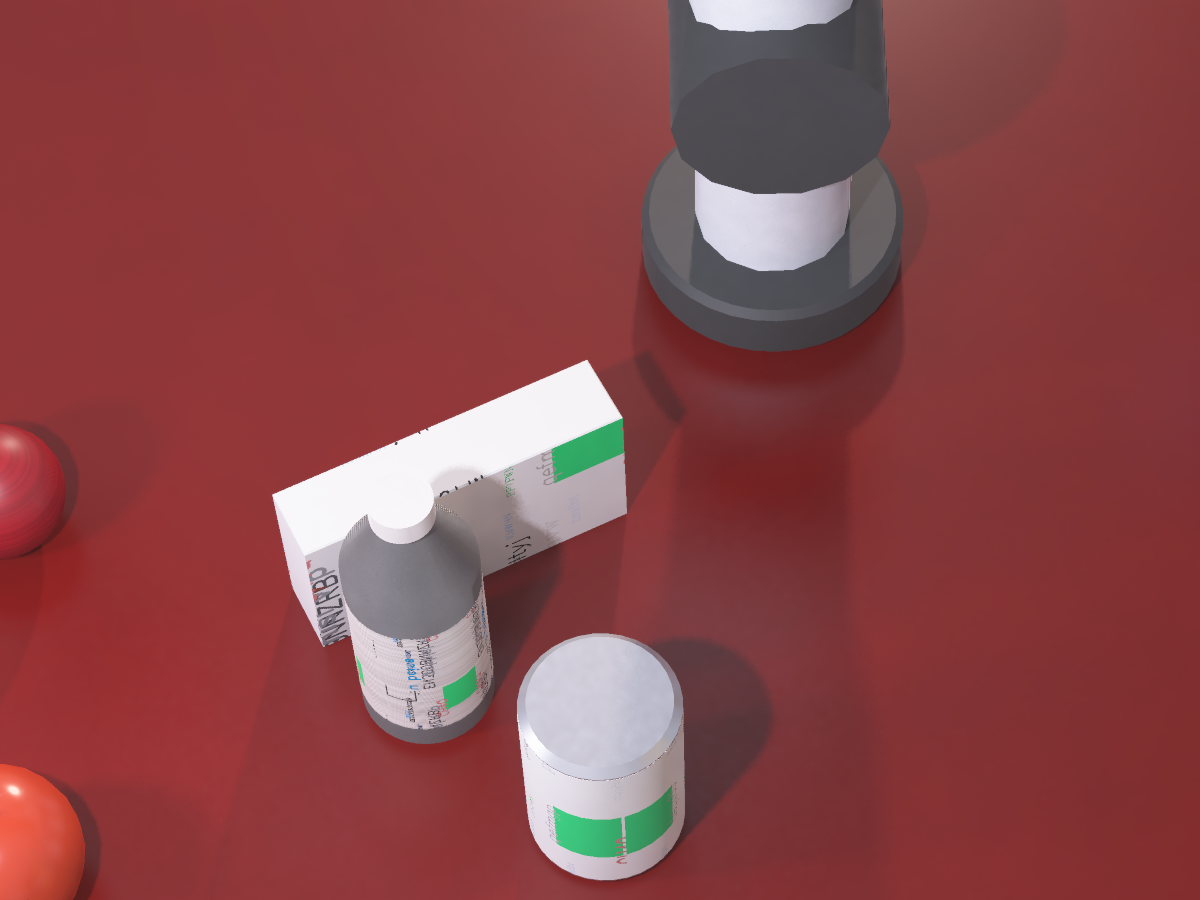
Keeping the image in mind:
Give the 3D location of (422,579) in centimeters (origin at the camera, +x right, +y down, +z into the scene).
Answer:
(-7.9, 5.8, 142.7)

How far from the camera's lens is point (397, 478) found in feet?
4.646

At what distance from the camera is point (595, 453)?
1542mm

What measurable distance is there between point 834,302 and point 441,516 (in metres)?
0.290

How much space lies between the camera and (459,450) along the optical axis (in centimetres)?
152.0

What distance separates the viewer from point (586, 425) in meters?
1.526

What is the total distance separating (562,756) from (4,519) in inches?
12.79

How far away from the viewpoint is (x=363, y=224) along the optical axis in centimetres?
170.6

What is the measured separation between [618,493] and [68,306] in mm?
320

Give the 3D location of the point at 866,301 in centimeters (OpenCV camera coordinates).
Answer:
(13.7, -7.6, 164.3)

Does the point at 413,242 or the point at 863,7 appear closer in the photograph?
the point at 863,7

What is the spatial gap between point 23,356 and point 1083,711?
0.575 m

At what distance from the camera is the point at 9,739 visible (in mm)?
1542

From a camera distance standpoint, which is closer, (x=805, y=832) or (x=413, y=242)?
(x=805, y=832)

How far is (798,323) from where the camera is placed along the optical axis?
1.628 metres

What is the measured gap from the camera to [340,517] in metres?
1.502

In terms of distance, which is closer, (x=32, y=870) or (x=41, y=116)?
(x=32, y=870)
